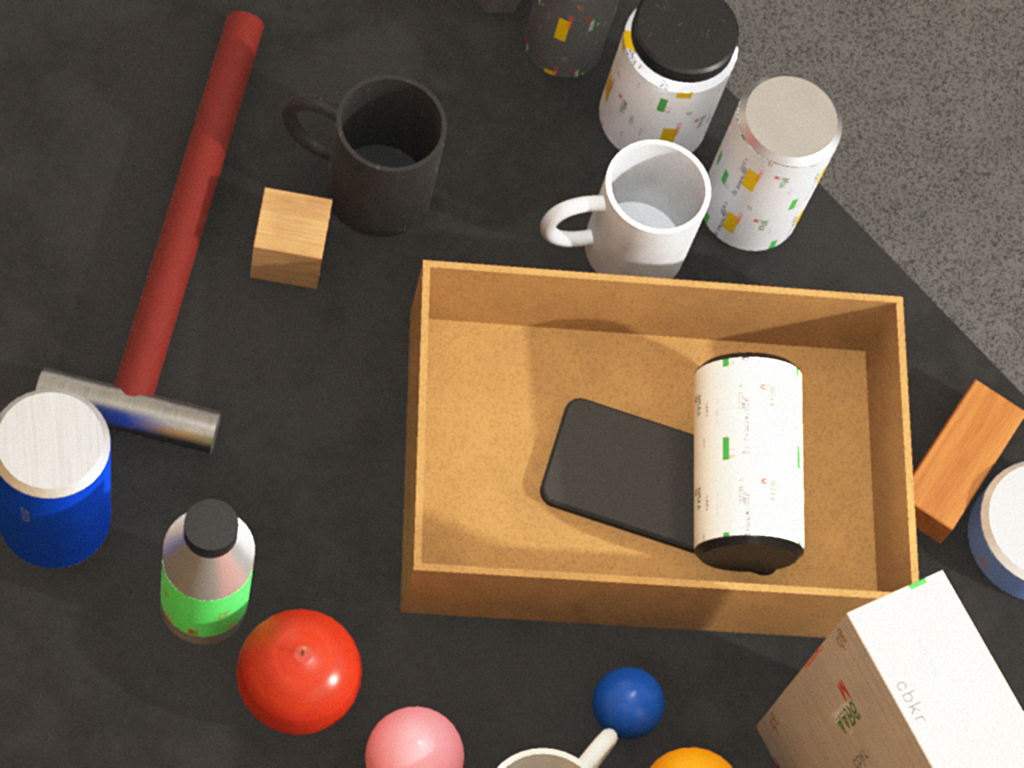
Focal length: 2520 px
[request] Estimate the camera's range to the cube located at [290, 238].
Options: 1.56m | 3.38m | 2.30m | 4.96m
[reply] 1.56m
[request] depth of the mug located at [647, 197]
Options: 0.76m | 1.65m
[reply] 1.65m
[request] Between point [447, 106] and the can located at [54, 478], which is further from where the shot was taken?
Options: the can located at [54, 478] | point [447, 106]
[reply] point [447, 106]
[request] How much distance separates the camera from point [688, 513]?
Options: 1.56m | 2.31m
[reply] 1.56m
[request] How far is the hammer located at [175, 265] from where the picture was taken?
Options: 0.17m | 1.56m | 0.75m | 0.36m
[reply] 1.56m
